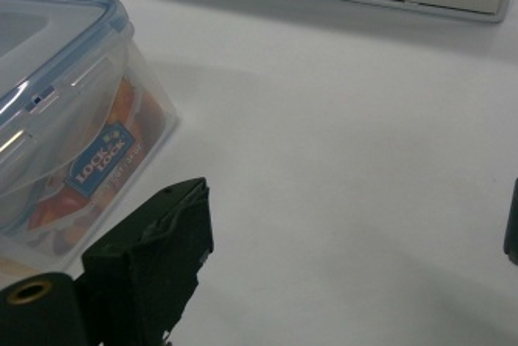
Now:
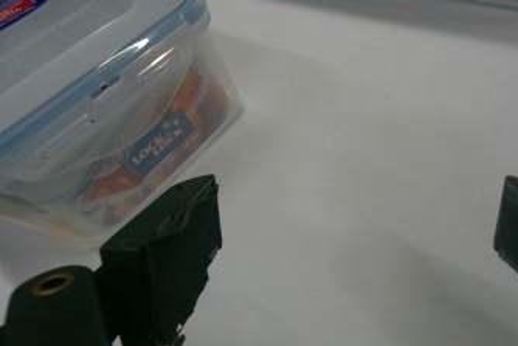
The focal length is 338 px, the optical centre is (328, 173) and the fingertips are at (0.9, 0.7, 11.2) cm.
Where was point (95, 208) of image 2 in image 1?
[42, 236]
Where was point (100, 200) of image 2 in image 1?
[46, 227]
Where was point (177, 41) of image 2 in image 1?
[107, 49]
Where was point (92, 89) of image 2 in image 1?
[24, 102]
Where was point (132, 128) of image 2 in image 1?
[68, 141]
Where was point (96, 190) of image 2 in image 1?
[42, 214]
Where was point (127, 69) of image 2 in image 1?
[60, 79]
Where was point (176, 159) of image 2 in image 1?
[121, 173]
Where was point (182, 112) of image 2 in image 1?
[121, 124]
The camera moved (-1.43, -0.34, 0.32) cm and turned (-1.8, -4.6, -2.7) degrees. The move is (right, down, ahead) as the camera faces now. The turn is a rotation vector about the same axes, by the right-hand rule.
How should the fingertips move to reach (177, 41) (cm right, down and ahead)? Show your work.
Match in image 1: (107, 49)
Lens distortion: small
Corrected for the turn = (107, 49) rotated by (1.8, 4.6, 2.7) degrees = (147, 34)
Disparity in x = 147 − 177 = -30 px
Pixels from centre = 147 − 328 = -181 px
Depth = (focal length × move right − pixels from centre × move ahead) / disparity = (338 × (-1.43) − (-181) × 0.32) / (-30) = (-483.34 − (-57.92)) / (-30) = -425.42 / (-30) = 14.2 cm
Right of the camera = (x − centre x) × depth / focal length = (177 − 328) × 14.2 / 338 = -6.3 cm
Down from the camera = (y − centre y) × depth / focal length = (41 − 173) × 14.2 / 338 = -5.5 cm
Offset = (right, down, depth) − fingertips = (-6.3, -5.5, 14.2) − (0.9, 0.7, 11.2) = (-7.2, -6.2, 3.0) cm
Between the fingers? no
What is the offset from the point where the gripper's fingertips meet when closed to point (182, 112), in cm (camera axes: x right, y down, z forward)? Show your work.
Match in image 1: (121, 124)
Lens distortion: small
Corrected for the turn = (121, 124) rotated by (1.8, 4.6, 2.7) degrees = (158, 107)
Disparity in x = 158 − 182 = -24 px
Pixels from centre = 158 − 328 = -170 px
Depth = (focal length × move right − pixels from centre × move ahead) / disparity = (338 × (-1.43) − (-170) × 0.32) / (-24) = (-483.34 − (-54.4)) / (-24) = -428.94 / (-24) = 17.9 cm
Right of the camera = (x − centre x) × depth / focal length = (182 − 328) × 17.9 / 338 = -7.7 cm
Down from the camera = (y − centre y) × depth / focal length = (112 − 173) × 17.9 / 338 = -3.2 cm
Offset = (right, down, depth) − fingertips = (-7.7, -3.2, 17.9) − (0.9, 0.7, 11.2) = (-8.6, -3.9, 6.7) cm
Between the fingers? no
